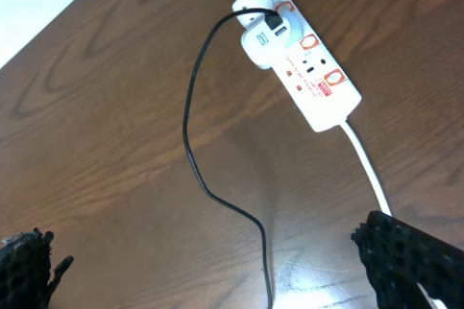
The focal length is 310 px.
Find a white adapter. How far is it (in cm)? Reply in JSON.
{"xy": [285, 49], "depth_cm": 36.6}
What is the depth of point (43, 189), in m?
0.568
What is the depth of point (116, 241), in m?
0.503
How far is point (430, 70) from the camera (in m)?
0.355
